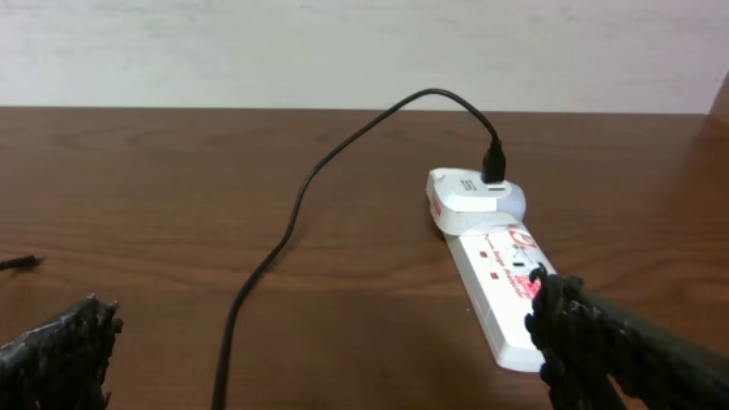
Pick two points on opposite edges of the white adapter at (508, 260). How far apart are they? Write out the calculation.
Actual span ~ 6.3 cm
Edges: (463, 280), (538, 247)
Apparent span = sqrt((538 - 463)**2 + (280 - 247)**2) = 82 px
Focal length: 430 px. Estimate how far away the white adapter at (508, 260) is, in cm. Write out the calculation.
Depth = focal length * actual span / apparent span = 430 * 6.3 / 82 = 33.0 cm
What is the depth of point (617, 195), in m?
0.430
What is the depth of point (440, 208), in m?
0.340
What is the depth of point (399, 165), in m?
0.483
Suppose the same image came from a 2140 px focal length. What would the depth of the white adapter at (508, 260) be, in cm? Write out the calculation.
Depth = focal length * actual span / apparent span = 2140 * 6.3 / 82 = 164.4 cm
